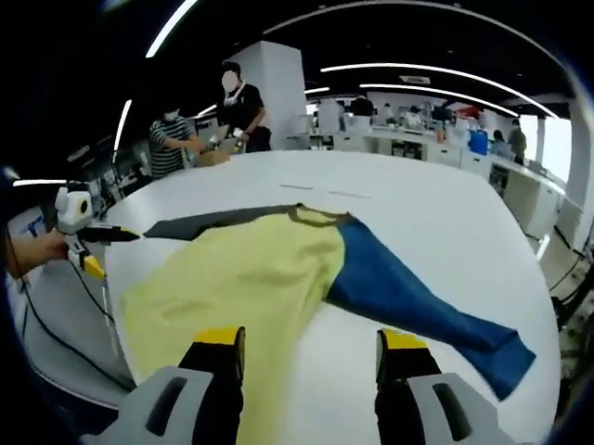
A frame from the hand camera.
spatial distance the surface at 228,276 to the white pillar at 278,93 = 311.2 centimetres
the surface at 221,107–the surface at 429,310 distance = 195.7 centimetres
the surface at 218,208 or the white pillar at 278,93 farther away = the white pillar at 278,93
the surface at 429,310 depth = 18.7 centimetres
